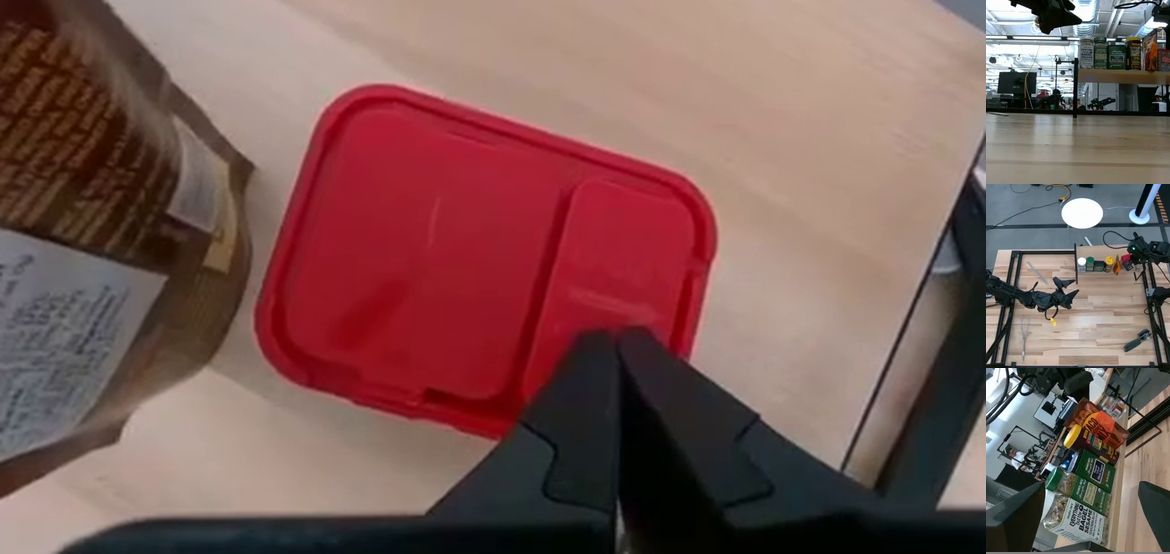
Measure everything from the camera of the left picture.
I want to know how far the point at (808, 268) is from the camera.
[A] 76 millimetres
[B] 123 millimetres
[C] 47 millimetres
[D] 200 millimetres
D
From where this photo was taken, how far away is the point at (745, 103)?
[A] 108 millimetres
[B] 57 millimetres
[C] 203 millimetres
C
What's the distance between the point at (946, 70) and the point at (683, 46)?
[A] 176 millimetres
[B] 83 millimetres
B
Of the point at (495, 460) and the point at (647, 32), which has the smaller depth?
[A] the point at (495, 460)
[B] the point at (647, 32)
A
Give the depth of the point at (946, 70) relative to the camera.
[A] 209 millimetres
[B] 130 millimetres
A
